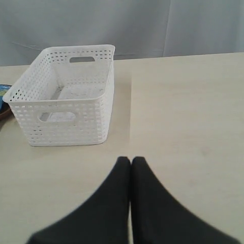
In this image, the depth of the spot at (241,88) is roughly 20 inches.
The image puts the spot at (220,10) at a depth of 29 inches.
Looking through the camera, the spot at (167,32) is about 31 inches away.
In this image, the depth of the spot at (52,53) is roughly 21 inches.
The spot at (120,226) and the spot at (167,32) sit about 31 inches from each other.
